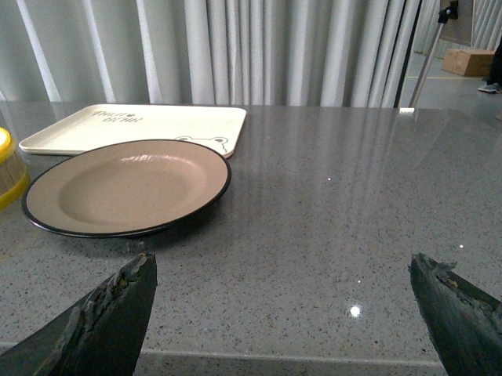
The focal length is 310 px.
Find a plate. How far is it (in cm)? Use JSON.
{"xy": [125, 188], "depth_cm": 39.3}
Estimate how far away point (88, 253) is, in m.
0.319
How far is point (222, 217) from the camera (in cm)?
37.5
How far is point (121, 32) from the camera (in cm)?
74.9
